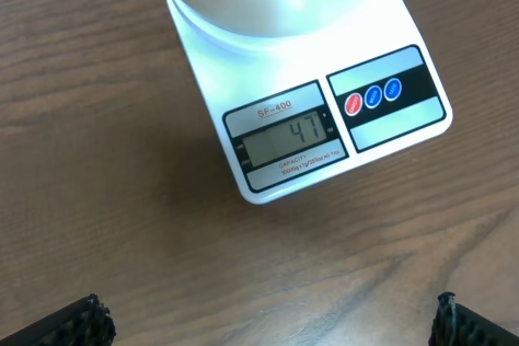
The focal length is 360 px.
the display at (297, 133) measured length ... 5.0 cm
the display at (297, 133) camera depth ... 22.8 cm
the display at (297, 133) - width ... 2.0 cm
